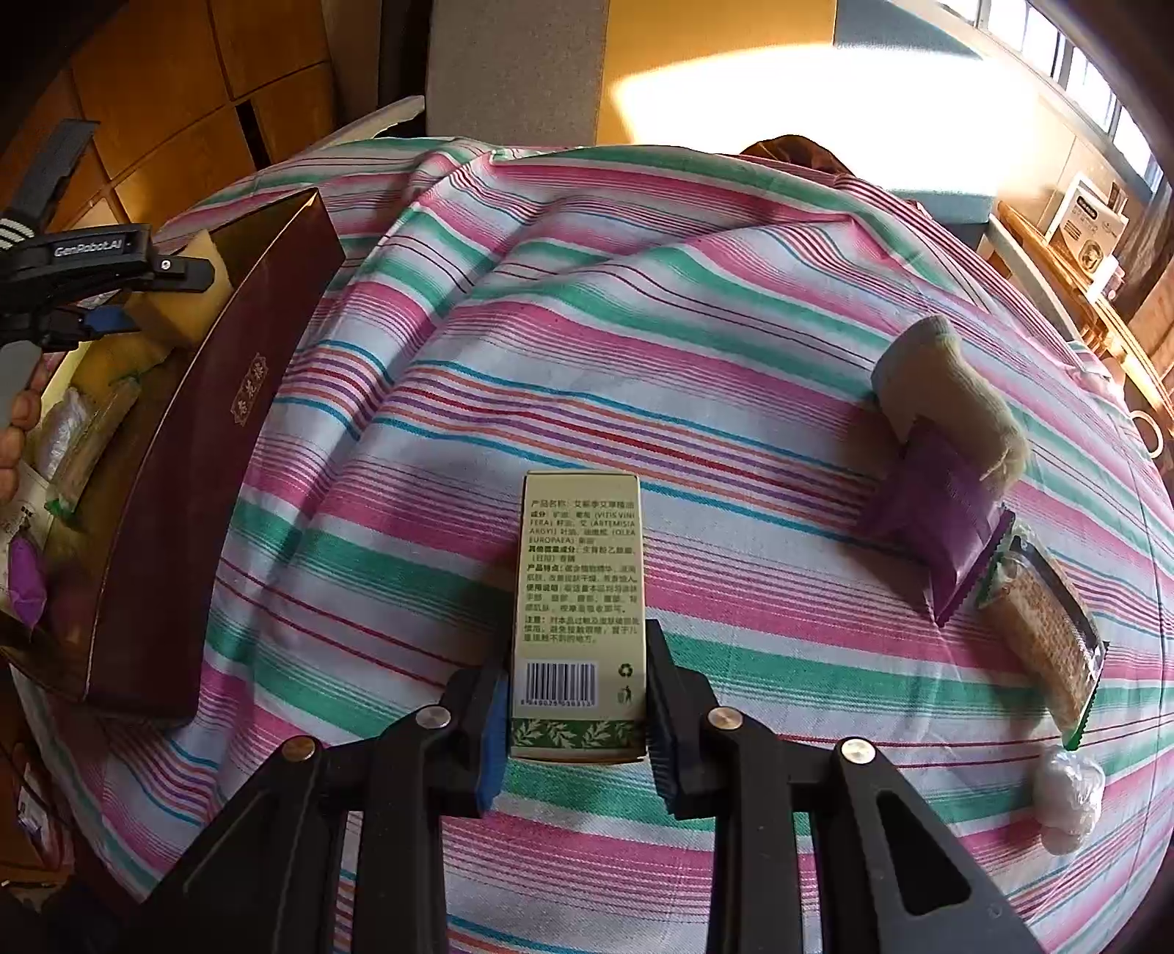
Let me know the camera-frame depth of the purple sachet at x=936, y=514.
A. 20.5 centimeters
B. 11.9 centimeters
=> B
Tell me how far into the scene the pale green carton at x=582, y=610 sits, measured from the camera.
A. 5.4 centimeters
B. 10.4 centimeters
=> B
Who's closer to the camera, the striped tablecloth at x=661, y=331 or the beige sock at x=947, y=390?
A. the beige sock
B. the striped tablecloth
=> A
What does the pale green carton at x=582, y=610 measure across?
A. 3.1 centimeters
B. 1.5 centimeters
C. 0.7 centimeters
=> A
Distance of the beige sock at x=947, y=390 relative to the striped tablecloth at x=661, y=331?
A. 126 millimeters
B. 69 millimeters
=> A
